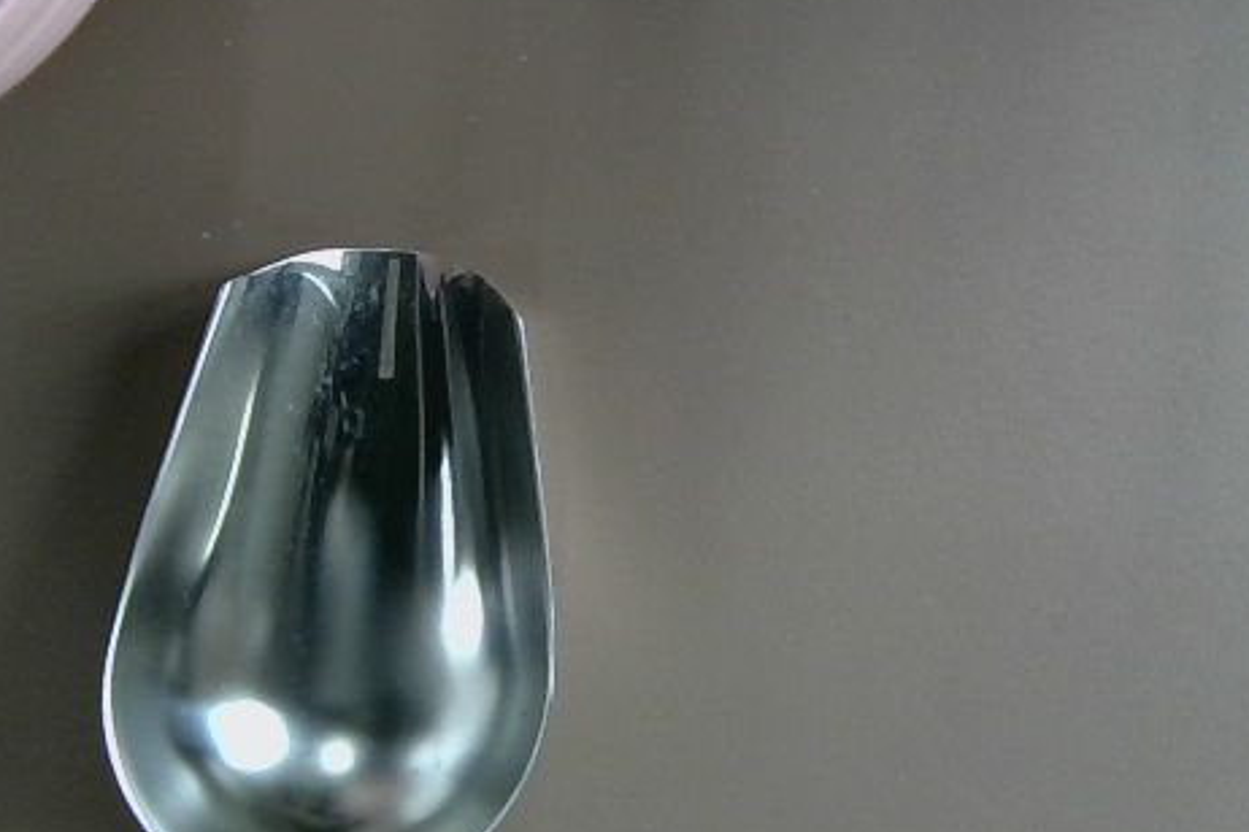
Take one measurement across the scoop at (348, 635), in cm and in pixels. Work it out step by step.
Physical span ≈ 9.8 cm
Edges: (129, 578), (550, 688)
Span in the image = √((550 − 129)² + (688 − 578)²) = 435 px
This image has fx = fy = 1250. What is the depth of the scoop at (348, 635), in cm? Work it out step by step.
Distance = focal length × physical span ÷ span in the image = 1250 × 9.8 ÷ 435 = 28.2 cm
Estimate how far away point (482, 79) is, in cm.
31.3
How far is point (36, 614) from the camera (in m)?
0.314
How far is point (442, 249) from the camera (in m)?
0.315
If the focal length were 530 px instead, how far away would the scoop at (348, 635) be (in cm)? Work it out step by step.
Distance = focal length × physical span ÷ span in the image = 530 × 9.8 ÷ 435 = 11.9 cm
